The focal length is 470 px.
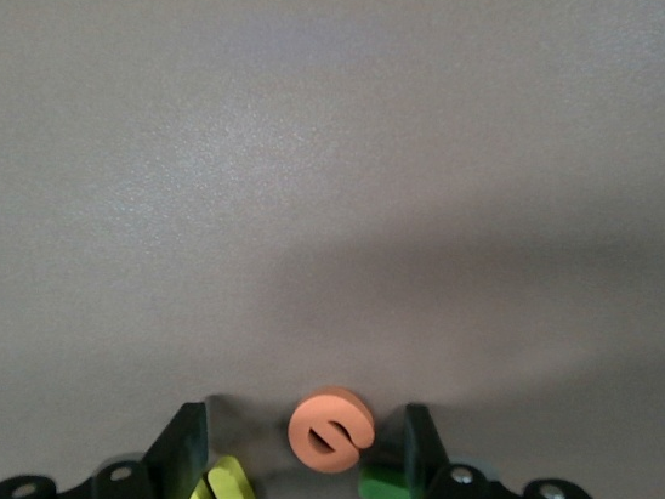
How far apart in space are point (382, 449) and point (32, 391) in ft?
0.410

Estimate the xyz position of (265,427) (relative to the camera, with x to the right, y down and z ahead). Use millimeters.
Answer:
(-23, 60, 157)

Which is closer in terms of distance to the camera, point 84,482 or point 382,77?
point 382,77

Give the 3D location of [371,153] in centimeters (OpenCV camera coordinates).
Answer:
(1.2, -3.0, 14.6)

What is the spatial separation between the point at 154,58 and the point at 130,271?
2.76 inches

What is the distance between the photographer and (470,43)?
0.141 metres

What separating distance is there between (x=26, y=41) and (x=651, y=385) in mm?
230

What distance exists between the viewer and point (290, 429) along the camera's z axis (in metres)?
0.150

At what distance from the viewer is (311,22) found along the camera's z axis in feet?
0.479

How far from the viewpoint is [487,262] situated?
0.144 metres

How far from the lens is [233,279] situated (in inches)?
6.08

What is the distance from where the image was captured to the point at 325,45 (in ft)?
0.479

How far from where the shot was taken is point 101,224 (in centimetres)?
15.9

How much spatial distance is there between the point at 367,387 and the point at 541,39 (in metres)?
0.119

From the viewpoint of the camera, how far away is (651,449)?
5.60 inches
